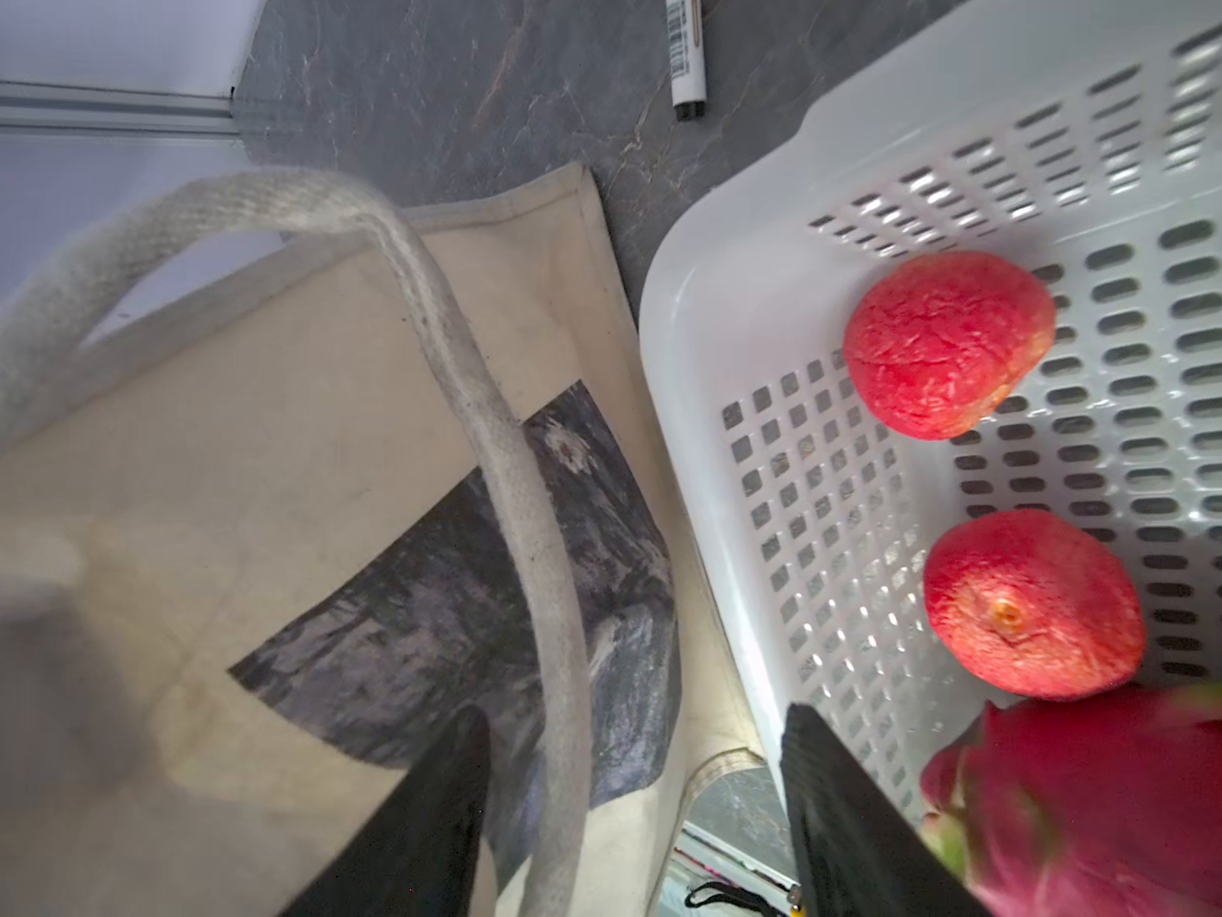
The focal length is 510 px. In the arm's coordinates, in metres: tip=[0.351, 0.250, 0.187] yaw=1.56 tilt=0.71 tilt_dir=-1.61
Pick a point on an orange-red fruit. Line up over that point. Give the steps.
Orange-red fruit: at (1032, 594)
Where the gripper would land: (874, 457)
Error right in the picture ~ 0.055 m
Error up in the picture ~ -0.017 m
Picture right, in the arm's axes = (cos(yaw), sin(yaw)) = (cos(1.56), sin(1.56)) = (0.011, 1.000)
Picture up, in the arm's axes = (-sin(yaw), cos(yaw)) = (-1.000, 0.011)
Move = error right * picture right + error up * picture up = 0.055 * (0.011, 1.000) + (-0.017) * (-1.000, 0.011) = (0.018, 0.055) m
New position = tip + move = (0.351, 0.250) + (0.018, 0.055) = (0.369, 0.305) m
Length of the move = sqrt(0.018**2 + 0.055**2) = 0.058 m
Lined up before the move (within 0.02 m)? 0.058 >= 0.02, so no
